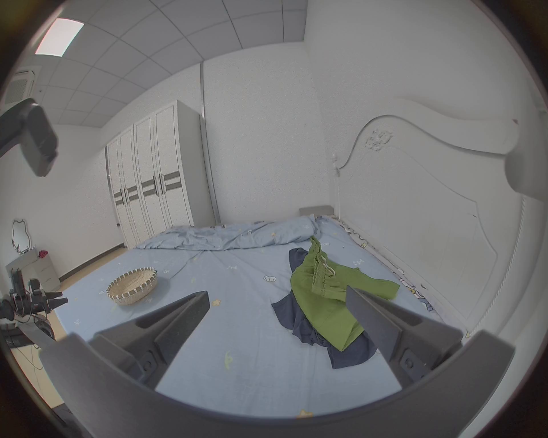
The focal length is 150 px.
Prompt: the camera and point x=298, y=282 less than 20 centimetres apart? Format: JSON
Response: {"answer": false}

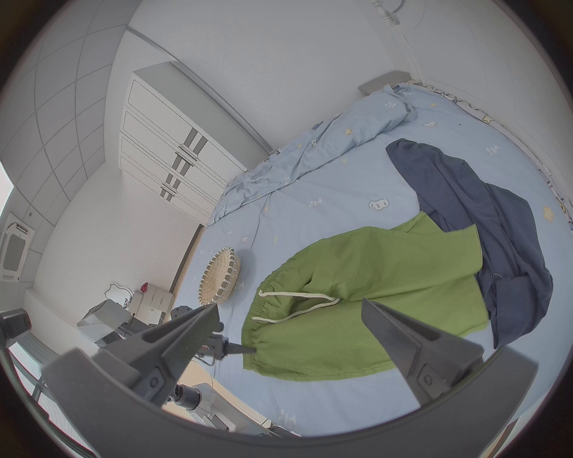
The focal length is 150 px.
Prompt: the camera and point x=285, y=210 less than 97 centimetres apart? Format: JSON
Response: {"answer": true}

